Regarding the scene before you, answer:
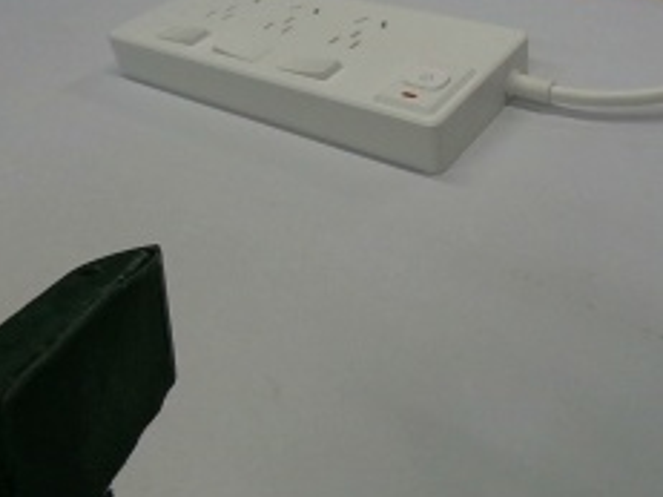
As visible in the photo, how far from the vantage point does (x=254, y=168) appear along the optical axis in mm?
278

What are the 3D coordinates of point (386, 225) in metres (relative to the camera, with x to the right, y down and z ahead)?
(0.021, -0.009, 0.236)

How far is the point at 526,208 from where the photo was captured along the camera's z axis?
229mm

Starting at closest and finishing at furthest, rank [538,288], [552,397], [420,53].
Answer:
[552,397]
[538,288]
[420,53]

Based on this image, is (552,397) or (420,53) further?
(420,53)

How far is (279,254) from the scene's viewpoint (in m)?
0.235

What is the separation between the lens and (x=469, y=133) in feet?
0.850

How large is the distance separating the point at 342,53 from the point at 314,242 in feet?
0.344

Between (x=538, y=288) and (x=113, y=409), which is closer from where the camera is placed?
(x=113, y=409)

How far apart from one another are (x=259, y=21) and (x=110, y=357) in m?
0.284

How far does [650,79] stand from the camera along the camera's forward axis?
0.276m

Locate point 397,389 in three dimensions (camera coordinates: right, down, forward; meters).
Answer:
(0.020, 0.041, 0.184)

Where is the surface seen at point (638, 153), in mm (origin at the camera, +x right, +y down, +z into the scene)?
(125, -38, 240)

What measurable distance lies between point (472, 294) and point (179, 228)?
12.2 cm

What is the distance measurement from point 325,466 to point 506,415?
0.168 feet

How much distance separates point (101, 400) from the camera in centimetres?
7.7

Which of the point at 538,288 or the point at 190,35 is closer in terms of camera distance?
the point at 538,288

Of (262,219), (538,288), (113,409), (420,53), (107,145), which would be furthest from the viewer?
(107,145)

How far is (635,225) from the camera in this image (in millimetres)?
212

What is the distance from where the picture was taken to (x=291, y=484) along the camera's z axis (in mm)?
169

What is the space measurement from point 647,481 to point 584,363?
37mm

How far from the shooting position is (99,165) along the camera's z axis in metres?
0.302

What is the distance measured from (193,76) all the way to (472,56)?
0.462ft
